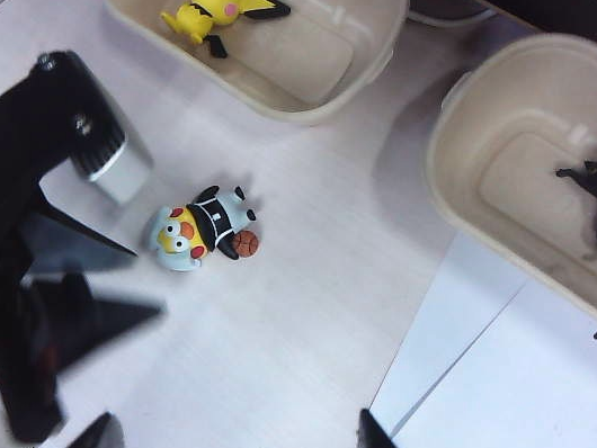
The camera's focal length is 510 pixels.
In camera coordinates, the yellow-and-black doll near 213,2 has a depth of 33.3 cm.
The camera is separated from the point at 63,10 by 37.7 cm.
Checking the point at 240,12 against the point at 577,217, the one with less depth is the point at 577,217.
